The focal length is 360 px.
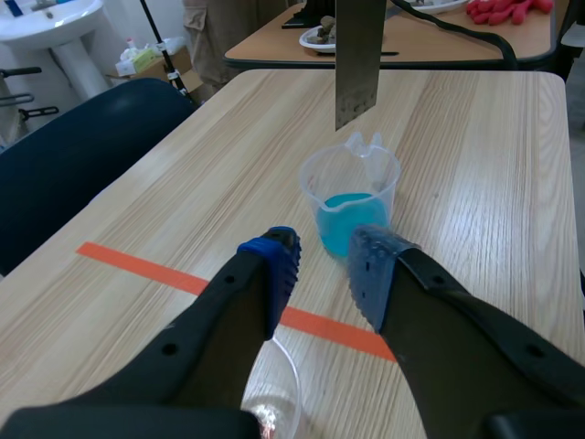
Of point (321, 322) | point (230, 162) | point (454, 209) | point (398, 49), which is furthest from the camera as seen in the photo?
point (398, 49)

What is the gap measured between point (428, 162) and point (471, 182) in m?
0.062

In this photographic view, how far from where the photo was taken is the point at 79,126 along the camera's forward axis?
0.607 meters

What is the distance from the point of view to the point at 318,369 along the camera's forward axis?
0.963ft

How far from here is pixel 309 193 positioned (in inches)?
12.61

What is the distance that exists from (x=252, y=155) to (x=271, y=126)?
81mm

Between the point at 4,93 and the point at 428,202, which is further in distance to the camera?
the point at 4,93

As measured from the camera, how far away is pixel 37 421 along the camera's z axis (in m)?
0.049

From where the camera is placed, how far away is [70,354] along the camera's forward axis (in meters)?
0.345

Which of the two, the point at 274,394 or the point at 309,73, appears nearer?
the point at 274,394

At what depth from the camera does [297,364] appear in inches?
11.80

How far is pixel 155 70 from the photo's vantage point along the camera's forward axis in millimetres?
1989

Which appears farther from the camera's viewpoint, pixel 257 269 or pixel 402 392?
pixel 402 392

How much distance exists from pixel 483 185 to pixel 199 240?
1.103ft

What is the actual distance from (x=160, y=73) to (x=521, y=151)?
2.027 m

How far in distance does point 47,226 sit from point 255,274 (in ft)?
1.875

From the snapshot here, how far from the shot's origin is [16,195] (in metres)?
0.520

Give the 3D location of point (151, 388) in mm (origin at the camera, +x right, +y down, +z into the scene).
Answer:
(-26, 30, 65)

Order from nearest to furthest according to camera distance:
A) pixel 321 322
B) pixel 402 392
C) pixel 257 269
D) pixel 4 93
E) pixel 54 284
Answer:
1. pixel 257 269
2. pixel 402 392
3. pixel 321 322
4. pixel 54 284
5. pixel 4 93

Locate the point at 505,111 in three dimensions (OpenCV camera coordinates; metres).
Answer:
(0.300, -0.164, 0.508)

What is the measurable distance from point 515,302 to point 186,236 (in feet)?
1.153

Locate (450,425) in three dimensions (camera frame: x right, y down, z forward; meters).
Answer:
(0.040, 0.052, 0.093)

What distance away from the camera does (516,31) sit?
2.234 ft
